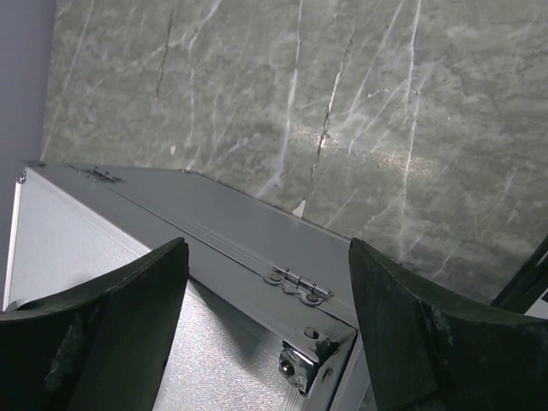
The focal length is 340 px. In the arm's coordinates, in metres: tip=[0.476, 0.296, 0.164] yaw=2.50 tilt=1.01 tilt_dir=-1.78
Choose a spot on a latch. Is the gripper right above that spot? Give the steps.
Latch: pixel (311, 293)
Where the gripper would land: (372, 227)
Gap right in the image ≈ 0.009 m (as if seen from straight overhead; perspective puts the point's pixel left of the landing spot)
Gap up in the image ≈ -0.025 m
Image right, in the arm's axes = (cos(yaw), sin(yaw)) = (cos(2.50), sin(2.50)) = (-0.801, 0.598)
Image up, in the arm's axes = (-sin(yaw), cos(yaw)) = (-0.598, -0.801)
Move = gap right × image right + gap up × image up = 0.009 × (-0.801, 0.598) + (-0.025) × (-0.598, -0.801) = (0.008, 0.025) m
Goal = tip + move = (0.476, 0.296) + (0.008, 0.025) = (0.484, 0.321) m
Length of the move = √(0.008² + 0.025²) = 0.026 m
Lined up (within 0.02 m)? 0.026 ≥ 0.02, so no
